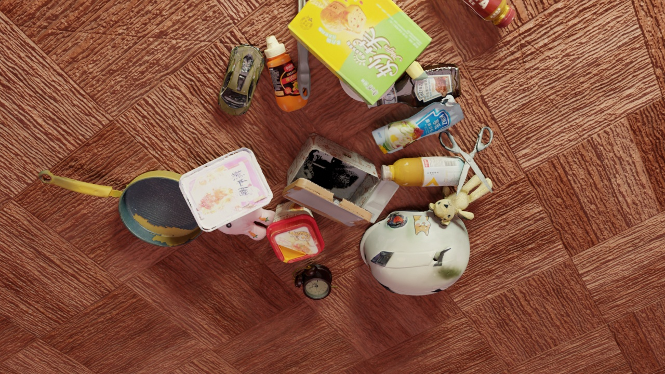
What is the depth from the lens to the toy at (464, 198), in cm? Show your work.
Edge pixels: (440, 222), (483, 183)
Actual size parallel to the image plane: about 13.6 cm
Apparent size = sqrt((483 - 440)^2 + (222 - 183)^2) = 58 px
Focal length: about 480 px
Depth = focal length * actual size / apparent size = 480 * 13.6 / 58 = 112.6 cm
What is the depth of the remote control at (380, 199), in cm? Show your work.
Edge pixels: (395, 183), (369, 221)
Actual size parallel to the image plane: about 11.2 cm
Apparent size = sqrt((395 - 369)^2 + (221 - 183)^2) = 46 px
Depth = focal length * actual size / apparent size = 480 * 11.2 / 46 = 116.9 cm
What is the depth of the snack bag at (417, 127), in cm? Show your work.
Edge pixels: (377, 145), (460, 105)
Actual size parallel to the image plane: about 19.8 cm
Apparent size = sqrt((460 - 377)^2 + (145 - 105)^2) = 92 px
Depth = focal length * actual size / apparent size = 480 * 19.8 / 92 = 103.3 cm
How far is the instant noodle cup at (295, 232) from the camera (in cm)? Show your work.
Edge pixels: (281, 203), (303, 259)
Actual size parallel to the image plane: about 14.0 cm
Apparent size = sqrt((303 - 281)^2 + (259 - 203)^2) = 60 px
Depth = focal length * actual size / apparent size = 480 * 14.0 / 60 = 112.0 cm
